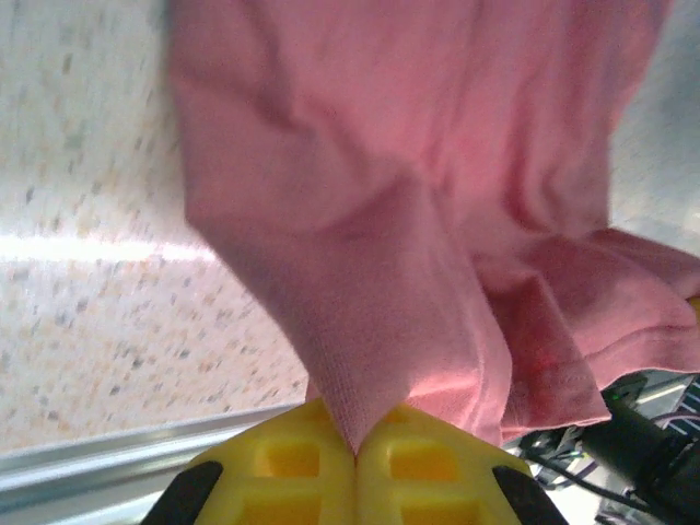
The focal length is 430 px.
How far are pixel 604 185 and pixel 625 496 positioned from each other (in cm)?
28.8

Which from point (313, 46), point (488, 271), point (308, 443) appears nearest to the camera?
point (308, 443)

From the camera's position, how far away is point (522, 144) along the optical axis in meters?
0.20

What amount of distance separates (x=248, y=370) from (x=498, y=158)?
0.15 m

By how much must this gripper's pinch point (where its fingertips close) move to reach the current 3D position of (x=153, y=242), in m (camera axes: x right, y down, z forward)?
(-0.067, -0.041, 0.048)

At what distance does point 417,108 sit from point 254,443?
0.452ft

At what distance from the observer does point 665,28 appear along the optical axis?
236mm

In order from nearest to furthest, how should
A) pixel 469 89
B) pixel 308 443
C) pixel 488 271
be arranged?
pixel 308 443 → pixel 469 89 → pixel 488 271

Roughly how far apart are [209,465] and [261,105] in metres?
0.11

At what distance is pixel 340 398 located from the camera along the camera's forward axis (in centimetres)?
7.3

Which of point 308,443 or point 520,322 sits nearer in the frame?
point 308,443

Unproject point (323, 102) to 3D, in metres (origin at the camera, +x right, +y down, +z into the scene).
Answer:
(-0.009, -0.054, 0.143)

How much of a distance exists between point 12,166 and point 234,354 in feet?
0.33

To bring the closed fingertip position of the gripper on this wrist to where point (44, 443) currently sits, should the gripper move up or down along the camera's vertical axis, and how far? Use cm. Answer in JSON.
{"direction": "down", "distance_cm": 3.1}

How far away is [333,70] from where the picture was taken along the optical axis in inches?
5.57

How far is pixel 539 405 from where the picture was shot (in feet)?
0.62

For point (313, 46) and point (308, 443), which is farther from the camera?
point (313, 46)

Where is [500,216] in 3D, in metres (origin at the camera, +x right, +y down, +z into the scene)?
(0.072, -0.022, 0.202)

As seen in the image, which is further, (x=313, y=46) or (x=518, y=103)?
(x=518, y=103)

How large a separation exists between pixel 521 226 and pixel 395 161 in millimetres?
79

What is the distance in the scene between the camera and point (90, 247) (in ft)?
0.43

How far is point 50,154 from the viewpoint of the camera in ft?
0.39

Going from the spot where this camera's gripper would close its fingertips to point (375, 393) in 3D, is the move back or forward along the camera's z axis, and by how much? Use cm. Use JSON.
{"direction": "back", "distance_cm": 1.8}

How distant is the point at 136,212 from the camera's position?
0.14 m

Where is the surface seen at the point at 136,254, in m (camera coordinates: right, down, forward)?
(-0.071, -0.003, 0.140)

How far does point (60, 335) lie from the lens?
0.453 ft

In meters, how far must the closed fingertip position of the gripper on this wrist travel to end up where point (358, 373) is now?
0.02
